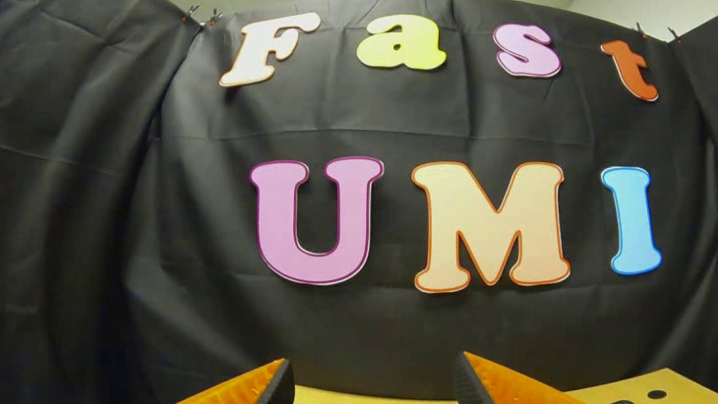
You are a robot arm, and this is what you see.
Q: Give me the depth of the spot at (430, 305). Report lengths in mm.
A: Close to 591 millimeters.
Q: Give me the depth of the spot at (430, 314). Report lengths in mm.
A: Close to 589 millimeters.
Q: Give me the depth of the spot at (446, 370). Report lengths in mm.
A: Close to 565 millimeters.
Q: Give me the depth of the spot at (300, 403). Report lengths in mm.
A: Close to 540 millimeters.
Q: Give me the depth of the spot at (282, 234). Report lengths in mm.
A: Close to 657 millimeters.
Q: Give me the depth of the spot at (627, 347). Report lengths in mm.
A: Close to 445 millimeters.
